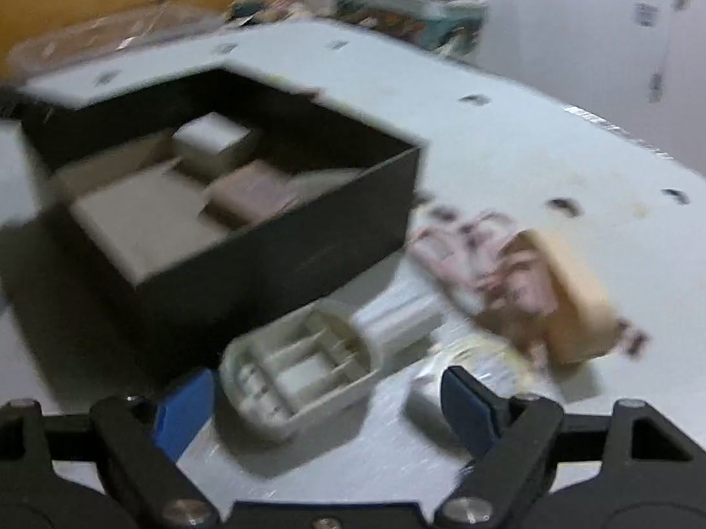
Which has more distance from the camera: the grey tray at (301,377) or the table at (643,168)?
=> It's the table.
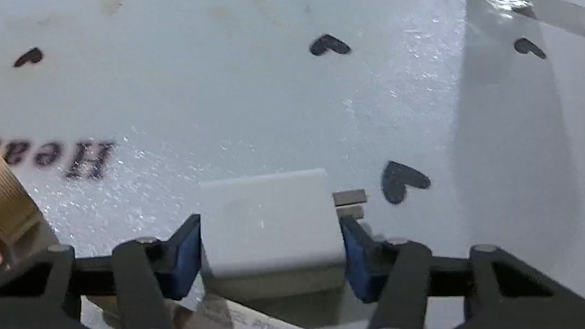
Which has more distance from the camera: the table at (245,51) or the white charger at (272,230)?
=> It's the table.
